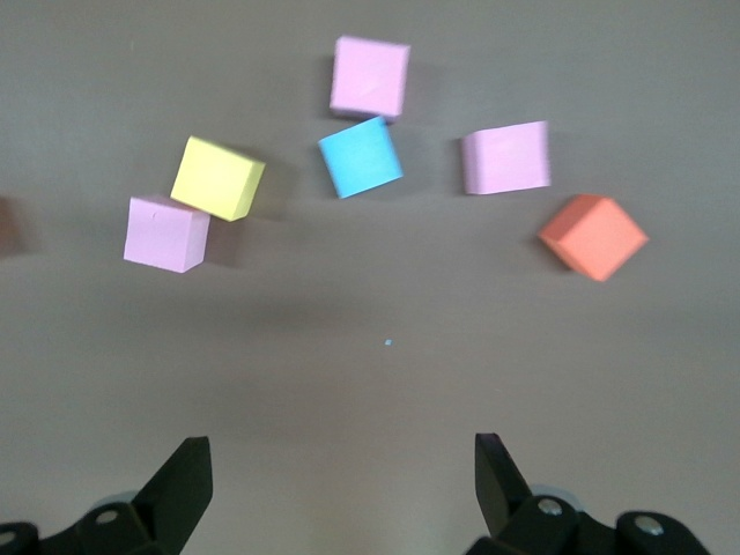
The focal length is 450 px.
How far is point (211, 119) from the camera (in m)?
0.47
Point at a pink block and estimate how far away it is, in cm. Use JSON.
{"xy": [168, 231], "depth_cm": 43.5}
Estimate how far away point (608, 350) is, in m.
0.53
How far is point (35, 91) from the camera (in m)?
0.46
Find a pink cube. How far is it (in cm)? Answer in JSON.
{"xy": [368, 86], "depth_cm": 40.8}
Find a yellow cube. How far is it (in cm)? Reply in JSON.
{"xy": [216, 182], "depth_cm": 42.3}
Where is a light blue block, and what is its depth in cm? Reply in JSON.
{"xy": [361, 158], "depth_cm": 42.3}
